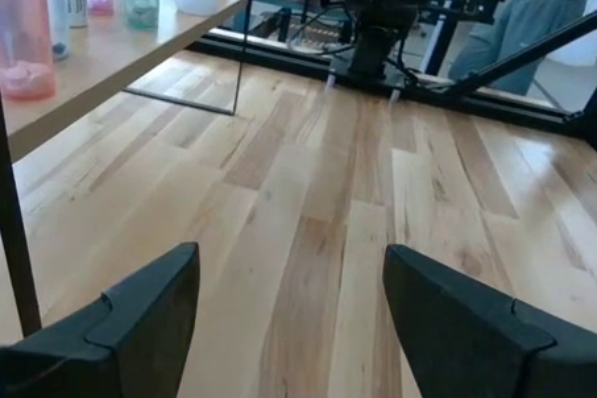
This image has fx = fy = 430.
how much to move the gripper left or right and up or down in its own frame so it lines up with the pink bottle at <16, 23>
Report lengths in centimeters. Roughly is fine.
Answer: Left: 10 cm, up: 6 cm
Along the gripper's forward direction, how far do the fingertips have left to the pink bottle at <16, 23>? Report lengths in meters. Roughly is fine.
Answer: 0.08 m
